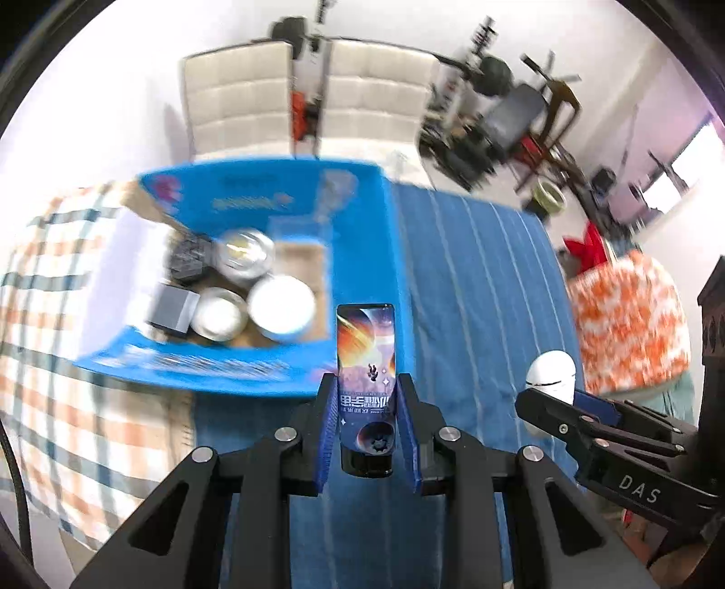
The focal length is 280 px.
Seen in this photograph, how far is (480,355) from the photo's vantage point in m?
0.384

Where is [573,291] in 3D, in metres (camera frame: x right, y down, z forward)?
(0.687, -0.048, 0.717)

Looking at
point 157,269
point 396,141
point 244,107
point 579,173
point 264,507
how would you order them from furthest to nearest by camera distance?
1. point 579,173
2. point 396,141
3. point 244,107
4. point 157,269
5. point 264,507

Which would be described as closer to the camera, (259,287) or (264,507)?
(264,507)

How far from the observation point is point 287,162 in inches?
11.37

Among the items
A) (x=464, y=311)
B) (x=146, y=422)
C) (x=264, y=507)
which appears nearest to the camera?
(x=264, y=507)

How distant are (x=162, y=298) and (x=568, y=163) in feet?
7.589

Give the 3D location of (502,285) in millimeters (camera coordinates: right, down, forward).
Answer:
(244, -36, 443)

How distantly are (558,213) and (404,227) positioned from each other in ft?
5.507

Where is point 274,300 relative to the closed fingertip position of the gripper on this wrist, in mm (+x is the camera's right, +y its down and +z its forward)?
(-103, -42, 179)

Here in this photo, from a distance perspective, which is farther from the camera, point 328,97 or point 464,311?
point 328,97

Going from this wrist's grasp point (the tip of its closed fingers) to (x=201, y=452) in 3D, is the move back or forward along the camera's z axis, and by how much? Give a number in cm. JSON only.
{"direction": "back", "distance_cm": 6.7}

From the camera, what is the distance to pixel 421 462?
70 mm

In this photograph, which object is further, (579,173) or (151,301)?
(579,173)

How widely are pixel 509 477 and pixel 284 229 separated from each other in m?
0.374

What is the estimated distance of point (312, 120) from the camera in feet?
5.082

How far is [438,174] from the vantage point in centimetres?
161.8

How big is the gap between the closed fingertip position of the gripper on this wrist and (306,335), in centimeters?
22.1

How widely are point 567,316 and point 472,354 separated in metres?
0.266

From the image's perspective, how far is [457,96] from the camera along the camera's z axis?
144.8 centimetres

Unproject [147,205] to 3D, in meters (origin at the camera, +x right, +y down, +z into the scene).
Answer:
(-0.288, -0.134, 0.268)

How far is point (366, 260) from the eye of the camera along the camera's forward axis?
332mm

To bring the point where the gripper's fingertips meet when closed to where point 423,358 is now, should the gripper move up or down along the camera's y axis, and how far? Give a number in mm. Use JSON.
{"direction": "down", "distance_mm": 36}

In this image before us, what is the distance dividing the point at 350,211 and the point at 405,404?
0.995 feet

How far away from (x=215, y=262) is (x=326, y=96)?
2.730 ft

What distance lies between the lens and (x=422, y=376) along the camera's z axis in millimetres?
358

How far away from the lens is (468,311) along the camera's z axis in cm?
40.9
